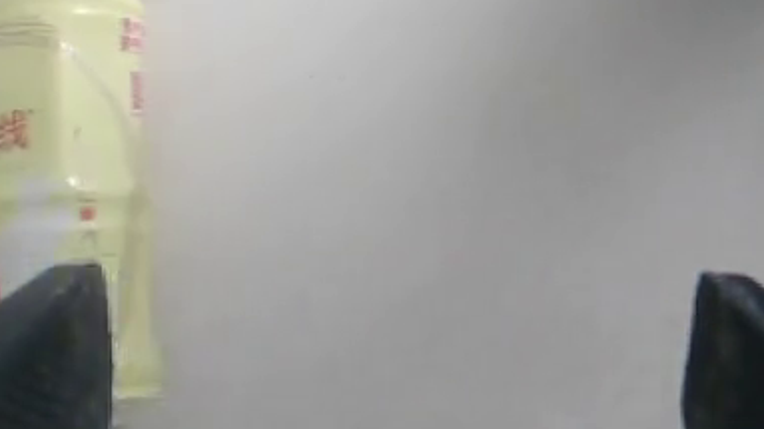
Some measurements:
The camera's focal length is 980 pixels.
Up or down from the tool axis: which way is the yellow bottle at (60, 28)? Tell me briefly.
You'd move down.
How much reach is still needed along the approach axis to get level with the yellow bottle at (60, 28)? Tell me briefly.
0.242 metres in the pointing direction.
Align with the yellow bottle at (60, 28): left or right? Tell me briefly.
My answer: left.
